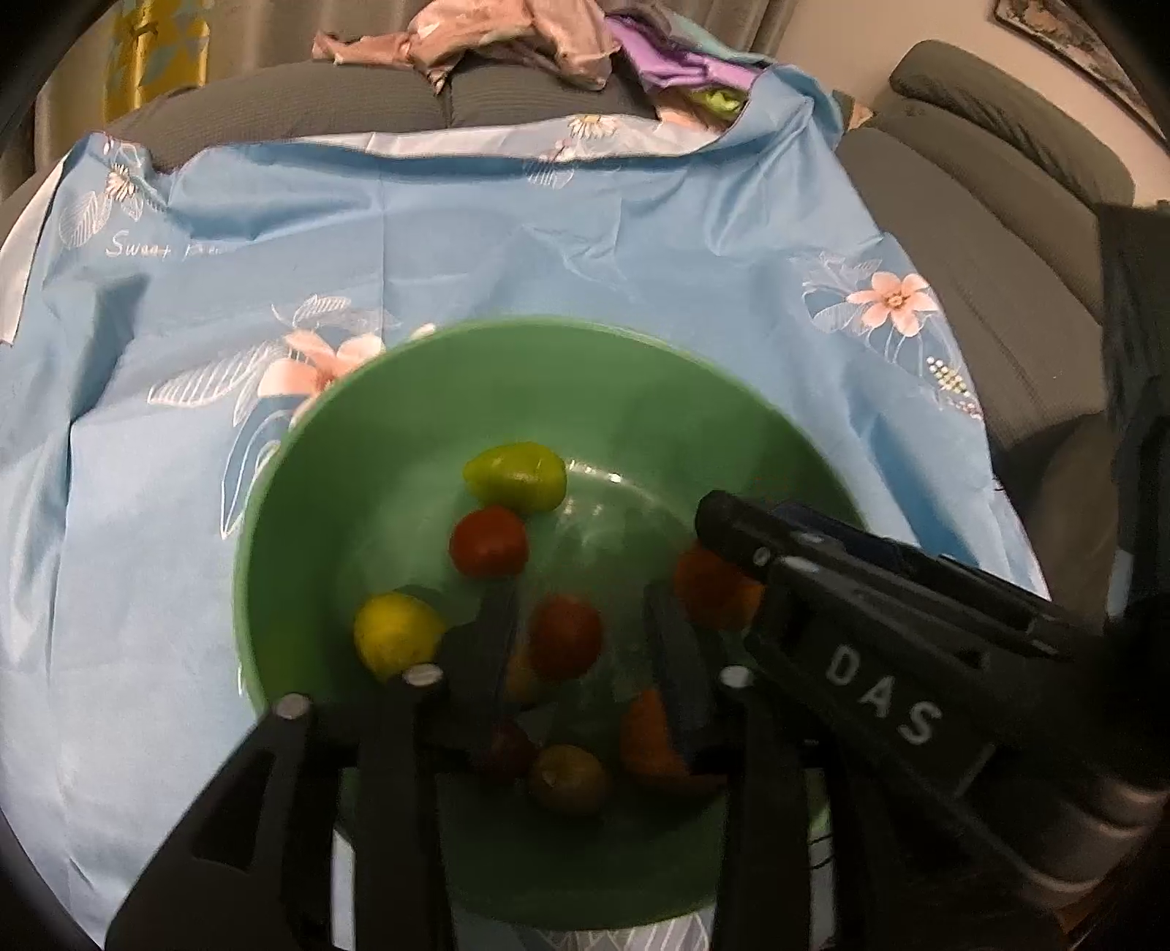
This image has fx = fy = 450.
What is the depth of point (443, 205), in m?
0.400
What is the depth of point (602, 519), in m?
0.213
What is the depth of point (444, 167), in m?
0.382
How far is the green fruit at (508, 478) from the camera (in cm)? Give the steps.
Physical span ~ 4.4 cm
Edge pixels: (467, 483), (565, 473)
Span in the image = sqrt((565 - 467)**2 + (483 - 473)**2) = 99 px
Distance = focal length * physical span / span in the image = 450 * 4.4 / 99 = 20.0 cm
